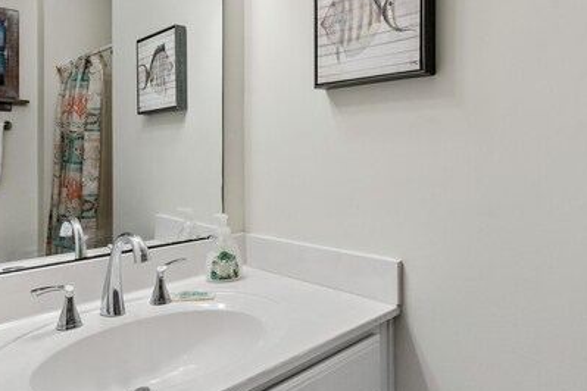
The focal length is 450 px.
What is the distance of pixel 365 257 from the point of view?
1.16m

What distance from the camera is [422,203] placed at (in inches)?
41.6

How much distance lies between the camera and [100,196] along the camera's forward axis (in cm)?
119

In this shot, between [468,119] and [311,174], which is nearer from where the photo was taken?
[468,119]

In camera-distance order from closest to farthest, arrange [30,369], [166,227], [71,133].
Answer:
1. [30,369]
2. [71,133]
3. [166,227]

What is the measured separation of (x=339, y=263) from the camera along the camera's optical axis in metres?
1.22

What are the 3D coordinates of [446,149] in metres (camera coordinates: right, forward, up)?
(0.34, 1.01, 0.11)

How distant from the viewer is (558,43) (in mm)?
839

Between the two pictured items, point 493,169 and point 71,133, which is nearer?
point 493,169

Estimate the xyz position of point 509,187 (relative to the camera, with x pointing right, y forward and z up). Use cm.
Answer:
(44, 92, 2)

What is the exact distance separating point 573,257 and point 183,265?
0.98 metres

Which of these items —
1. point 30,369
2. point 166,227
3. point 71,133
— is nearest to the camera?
point 30,369

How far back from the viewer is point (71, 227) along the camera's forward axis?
1.14 metres

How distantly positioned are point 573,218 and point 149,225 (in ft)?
3.40

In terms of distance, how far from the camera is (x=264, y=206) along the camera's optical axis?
1.44 metres

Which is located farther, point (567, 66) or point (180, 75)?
point (180, 75)

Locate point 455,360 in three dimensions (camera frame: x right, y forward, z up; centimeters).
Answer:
(36, 104, -36)

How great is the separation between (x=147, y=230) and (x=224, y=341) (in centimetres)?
40

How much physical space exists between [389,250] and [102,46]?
3.00ft

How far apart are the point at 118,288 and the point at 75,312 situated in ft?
0.33

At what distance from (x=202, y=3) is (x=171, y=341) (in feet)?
3.26

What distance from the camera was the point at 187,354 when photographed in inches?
43.3

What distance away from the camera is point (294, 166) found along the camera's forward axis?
1330mm
